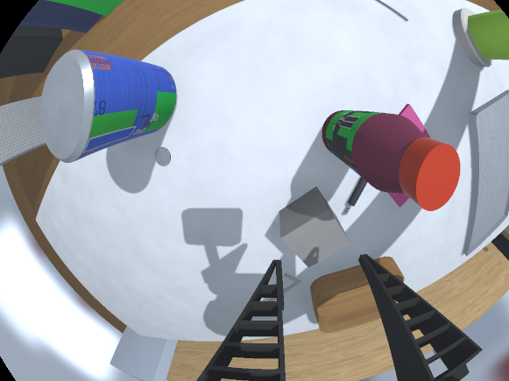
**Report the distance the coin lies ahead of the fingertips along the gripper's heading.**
4.0 inches.

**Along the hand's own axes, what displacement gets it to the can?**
4.8 inches left, 3.9 inches up and 0.1 inches forward.

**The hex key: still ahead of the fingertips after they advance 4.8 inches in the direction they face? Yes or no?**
No.

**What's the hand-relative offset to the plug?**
2.4 inches right, 0.1 inches up and 3.6 inches forward.

